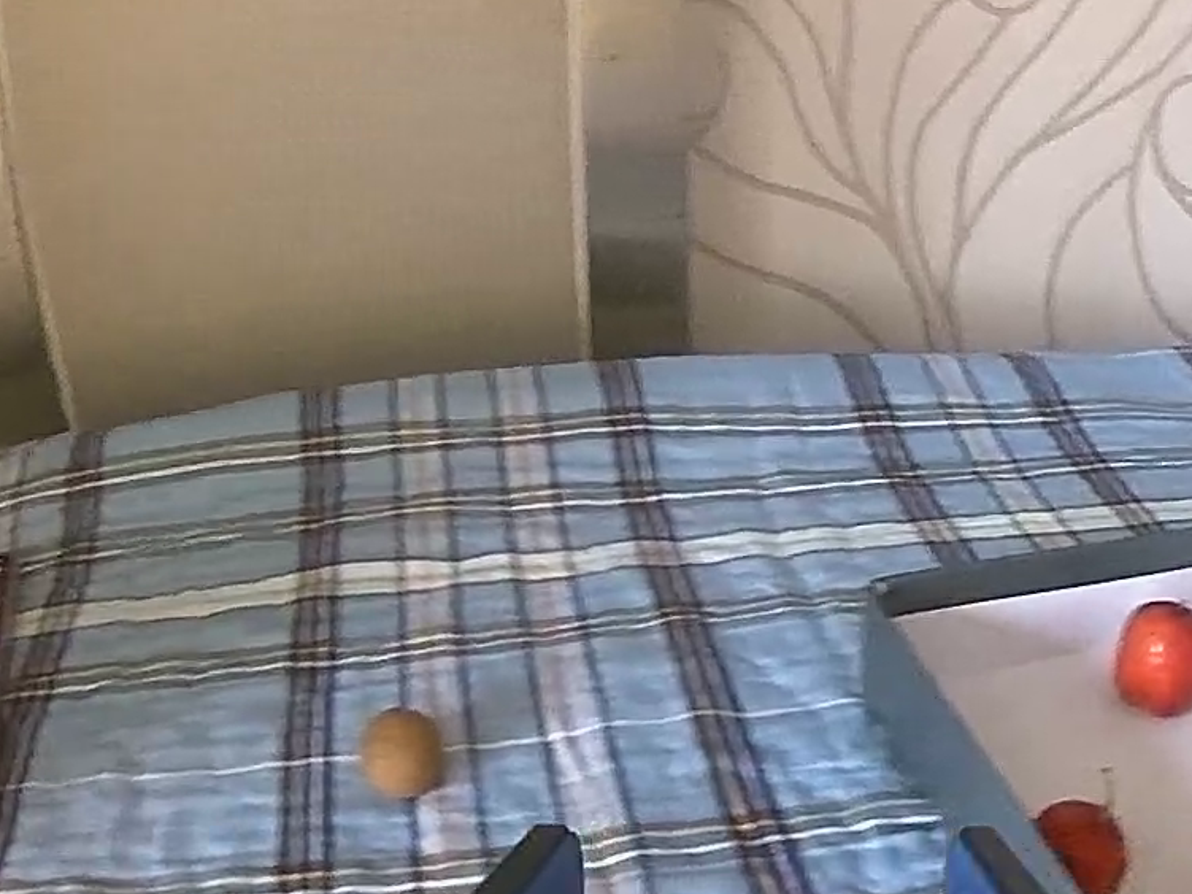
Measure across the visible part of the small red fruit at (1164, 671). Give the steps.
Real span ≈ 3.5 cm
Endpoints: (1164, 601), (1164, 715)
Apparent span = 715 − 601 = 114 px
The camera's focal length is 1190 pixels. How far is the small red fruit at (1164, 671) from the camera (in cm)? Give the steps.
Distance from the camera = focal length × real span ÷ apparent span = 1190 × 3.5 ÷ 114 = 36.5 cm
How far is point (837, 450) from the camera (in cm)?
49.1
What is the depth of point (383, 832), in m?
0.31
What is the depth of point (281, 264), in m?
0.54
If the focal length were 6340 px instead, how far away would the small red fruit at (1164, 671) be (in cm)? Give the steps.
Distance from the camera = focal length × real span ÷ apparent span = 6340 × 3.5 ÷ 114 = 194.6 cm
